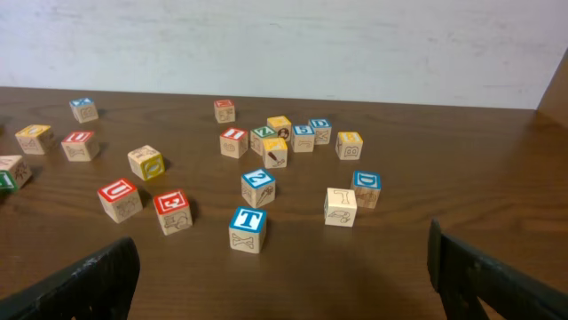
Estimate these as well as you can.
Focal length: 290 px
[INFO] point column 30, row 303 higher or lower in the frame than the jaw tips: lower
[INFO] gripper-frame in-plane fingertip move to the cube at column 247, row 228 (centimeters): 3 left / 10 down
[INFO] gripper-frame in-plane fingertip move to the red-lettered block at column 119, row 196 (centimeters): 17 left / 9 down
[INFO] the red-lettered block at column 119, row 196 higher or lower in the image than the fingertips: higher
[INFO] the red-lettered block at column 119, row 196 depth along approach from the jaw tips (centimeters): 18
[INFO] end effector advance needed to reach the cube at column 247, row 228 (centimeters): 15
